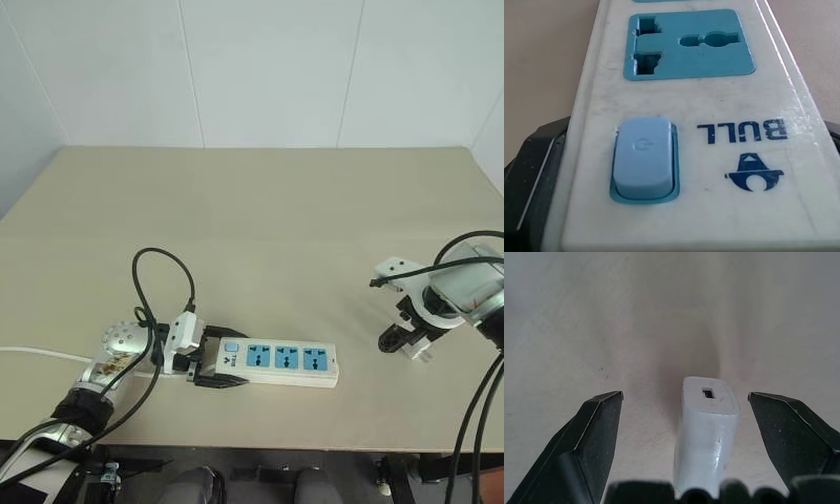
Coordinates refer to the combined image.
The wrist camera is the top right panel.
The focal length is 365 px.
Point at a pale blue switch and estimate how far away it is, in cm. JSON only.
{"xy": [643, 169], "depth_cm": 6.3}
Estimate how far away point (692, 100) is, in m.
0.079
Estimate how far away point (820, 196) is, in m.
0.061
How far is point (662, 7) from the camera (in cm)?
11.2
